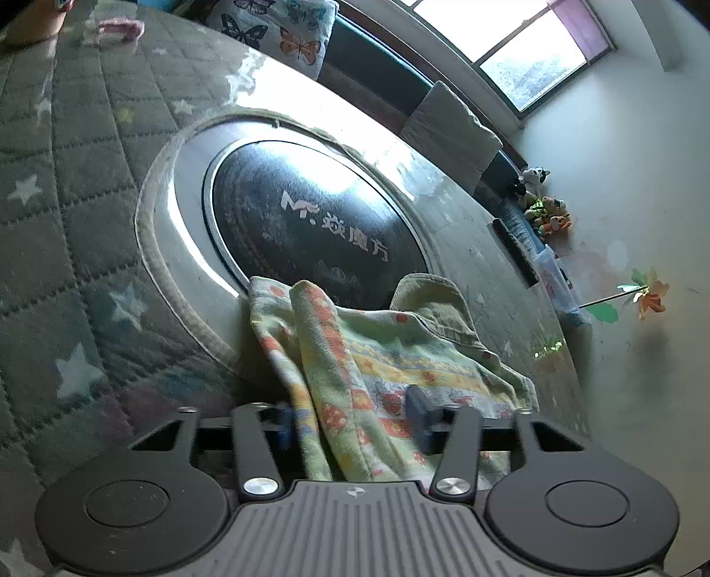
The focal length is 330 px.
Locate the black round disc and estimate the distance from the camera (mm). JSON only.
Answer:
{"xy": [310, 213], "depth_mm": 270}

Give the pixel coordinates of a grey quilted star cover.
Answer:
(66, 177)

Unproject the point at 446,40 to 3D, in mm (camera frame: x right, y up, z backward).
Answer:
(699, 2147, -1879)

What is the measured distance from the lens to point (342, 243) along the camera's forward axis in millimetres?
278

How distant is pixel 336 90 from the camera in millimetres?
1482

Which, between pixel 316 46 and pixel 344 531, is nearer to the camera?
pixel 344 531

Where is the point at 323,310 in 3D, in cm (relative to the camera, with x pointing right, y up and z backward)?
(-1.8, 0.0, -16.9)

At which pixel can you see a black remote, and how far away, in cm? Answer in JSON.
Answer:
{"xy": [514, 253], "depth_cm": 64.8}

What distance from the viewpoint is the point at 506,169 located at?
6.302 ft

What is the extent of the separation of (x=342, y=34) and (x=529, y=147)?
5.992 ft

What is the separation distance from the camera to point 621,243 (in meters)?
1.46

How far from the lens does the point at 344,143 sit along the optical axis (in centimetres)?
38.3

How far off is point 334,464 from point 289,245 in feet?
0.52

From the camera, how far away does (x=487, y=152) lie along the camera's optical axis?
1.75m

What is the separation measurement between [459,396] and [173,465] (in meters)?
0.19

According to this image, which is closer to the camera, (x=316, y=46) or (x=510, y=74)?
(x=316, y=46)

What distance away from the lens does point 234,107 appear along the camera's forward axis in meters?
0.27

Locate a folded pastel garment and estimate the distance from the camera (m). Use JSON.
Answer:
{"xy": [391, 355], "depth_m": 0.208}

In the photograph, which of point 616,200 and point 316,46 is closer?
point 316,46

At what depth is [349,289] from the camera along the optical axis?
0.836 ft

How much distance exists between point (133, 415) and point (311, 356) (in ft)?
0.29
